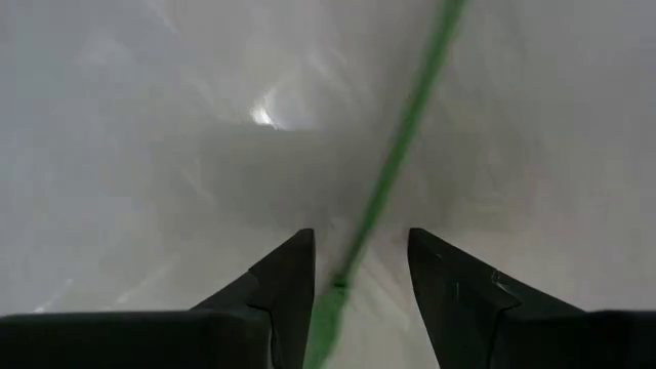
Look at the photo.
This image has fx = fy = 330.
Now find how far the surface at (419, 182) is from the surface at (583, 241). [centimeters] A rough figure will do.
It's about 6 cm.
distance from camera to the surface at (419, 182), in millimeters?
That's 106 mm.
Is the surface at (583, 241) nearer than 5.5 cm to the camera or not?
no
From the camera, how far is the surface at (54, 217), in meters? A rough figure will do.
It's 0.12 m away.
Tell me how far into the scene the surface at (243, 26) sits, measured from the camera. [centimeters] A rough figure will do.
The depth is 10 cm.
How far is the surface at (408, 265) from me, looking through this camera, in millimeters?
About 115 mm.
